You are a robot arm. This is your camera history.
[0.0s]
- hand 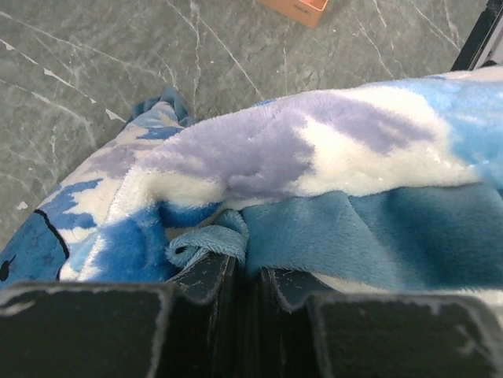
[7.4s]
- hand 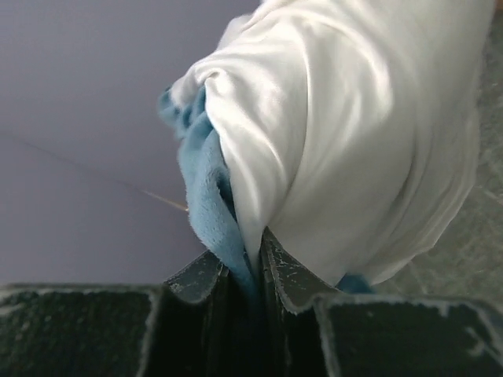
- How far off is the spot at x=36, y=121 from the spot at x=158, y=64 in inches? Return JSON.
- {"answer_in": 10.6}
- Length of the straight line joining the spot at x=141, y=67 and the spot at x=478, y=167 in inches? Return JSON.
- {"answer_in": 25.8}
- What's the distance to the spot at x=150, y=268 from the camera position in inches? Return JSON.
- {"answer_in": 24.4}
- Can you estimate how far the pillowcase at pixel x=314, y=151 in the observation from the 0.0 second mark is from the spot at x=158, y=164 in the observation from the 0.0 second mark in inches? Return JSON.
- {"answer_in": 2.3}
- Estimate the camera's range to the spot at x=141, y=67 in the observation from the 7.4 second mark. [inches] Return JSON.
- {"answer_in": 24.6}
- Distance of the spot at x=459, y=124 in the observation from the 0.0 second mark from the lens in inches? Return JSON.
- {"answer_in": 4.4}
